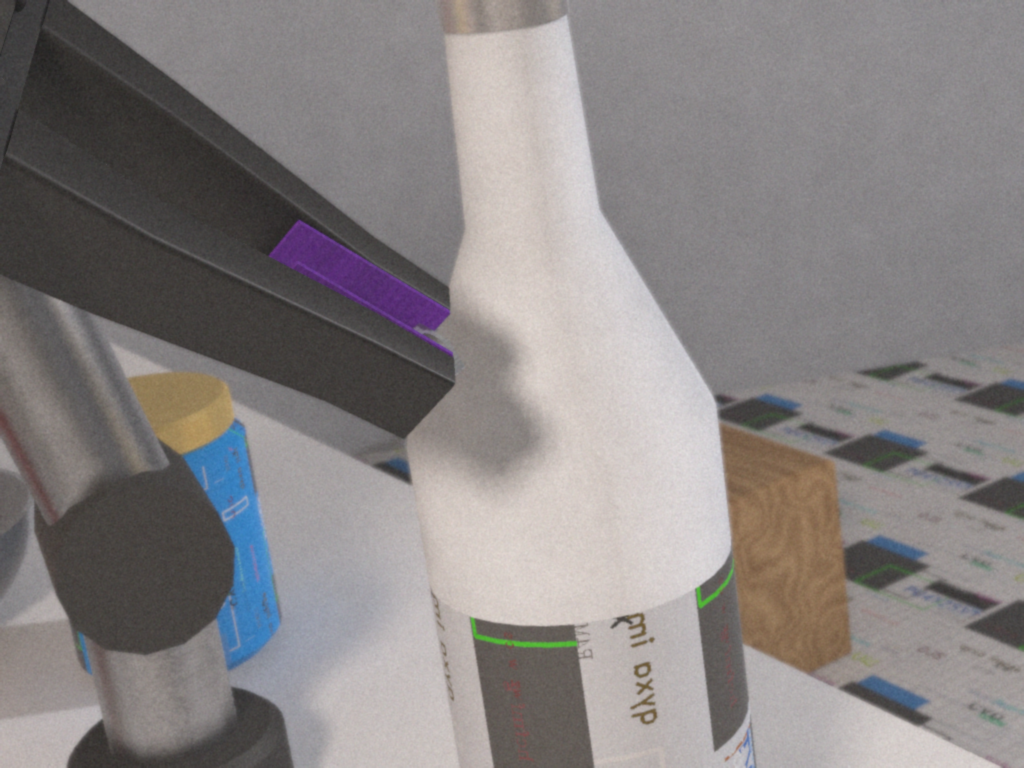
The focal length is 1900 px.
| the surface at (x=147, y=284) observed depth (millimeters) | 330 |
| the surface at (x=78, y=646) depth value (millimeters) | 786 |
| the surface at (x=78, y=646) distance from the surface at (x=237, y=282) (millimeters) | 487 |
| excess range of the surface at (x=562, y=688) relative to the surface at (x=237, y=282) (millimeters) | 111 |
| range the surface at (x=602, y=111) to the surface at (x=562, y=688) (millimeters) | 2825 |
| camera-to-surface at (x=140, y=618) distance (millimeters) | 614 |
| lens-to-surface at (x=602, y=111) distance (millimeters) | 3216 |
